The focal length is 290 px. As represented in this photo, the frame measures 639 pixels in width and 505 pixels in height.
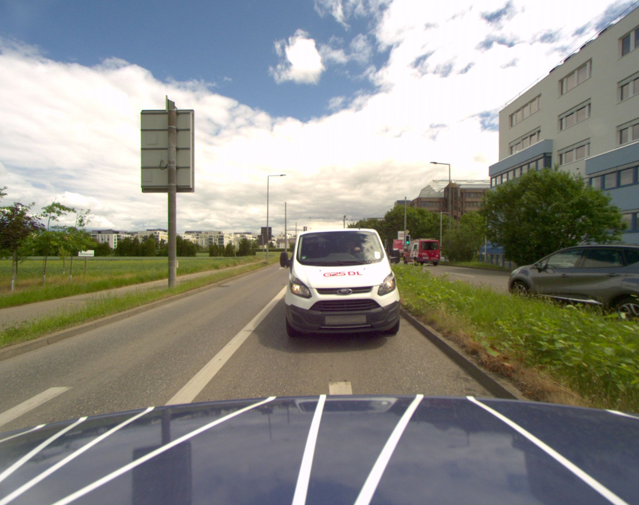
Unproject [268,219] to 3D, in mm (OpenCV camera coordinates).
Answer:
(-5829, -3742, 32984)

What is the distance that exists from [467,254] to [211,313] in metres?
24.7

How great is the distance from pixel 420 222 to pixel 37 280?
6862 centimetres

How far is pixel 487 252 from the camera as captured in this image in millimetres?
39006

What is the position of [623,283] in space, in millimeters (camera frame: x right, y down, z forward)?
(5248, 534, 4868)

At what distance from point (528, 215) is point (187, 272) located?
88.3 feet

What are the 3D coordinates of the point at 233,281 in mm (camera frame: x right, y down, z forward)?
(-4495, 1509, 15031)

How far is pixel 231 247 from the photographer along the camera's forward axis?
69.5 metres

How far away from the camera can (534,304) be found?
220 inches

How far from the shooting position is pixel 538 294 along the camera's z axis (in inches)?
212

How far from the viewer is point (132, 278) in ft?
63.5

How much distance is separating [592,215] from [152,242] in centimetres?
7830

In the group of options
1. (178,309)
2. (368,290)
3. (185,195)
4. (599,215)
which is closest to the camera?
(368,290)

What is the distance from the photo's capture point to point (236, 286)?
13446 mm

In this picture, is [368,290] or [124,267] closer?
[368,290]

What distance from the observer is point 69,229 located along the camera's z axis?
63.1 feet

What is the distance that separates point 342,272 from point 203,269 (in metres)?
29.3

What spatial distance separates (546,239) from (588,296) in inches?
484

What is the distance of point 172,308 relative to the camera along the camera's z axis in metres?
8.69

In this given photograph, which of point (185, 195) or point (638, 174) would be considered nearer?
point (185, 195)

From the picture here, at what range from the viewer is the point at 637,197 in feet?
70.5

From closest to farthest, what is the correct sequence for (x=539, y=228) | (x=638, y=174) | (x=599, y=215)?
(x=599, y=215) < (x=539, y=228) < (x=638, y=174)

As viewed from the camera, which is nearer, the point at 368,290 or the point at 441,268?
the point at 368,290
